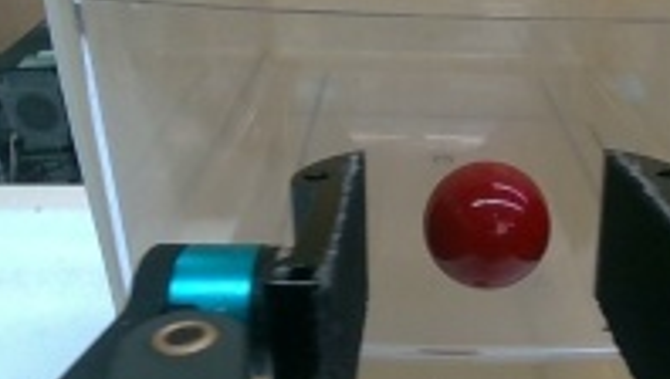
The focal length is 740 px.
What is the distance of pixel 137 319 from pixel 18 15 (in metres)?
2.640

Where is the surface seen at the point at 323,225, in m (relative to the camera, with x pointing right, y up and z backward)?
(-0.001, -0.004, -0.085)

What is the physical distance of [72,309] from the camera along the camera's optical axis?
1.004 ft

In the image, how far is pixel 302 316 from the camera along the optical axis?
0.245 ft

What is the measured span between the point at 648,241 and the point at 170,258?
55 mm

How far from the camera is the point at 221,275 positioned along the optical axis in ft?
0.263

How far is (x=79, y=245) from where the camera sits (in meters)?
0.351

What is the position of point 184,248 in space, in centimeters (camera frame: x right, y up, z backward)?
(-1.7, -0.7, -8.5)

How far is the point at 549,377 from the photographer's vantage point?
24.7 cm

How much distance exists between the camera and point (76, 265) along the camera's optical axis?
1.099ft

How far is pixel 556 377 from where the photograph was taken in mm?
246

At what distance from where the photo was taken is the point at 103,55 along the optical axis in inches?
4.61

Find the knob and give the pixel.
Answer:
(485,225)

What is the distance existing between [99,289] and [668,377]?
0.898 ft
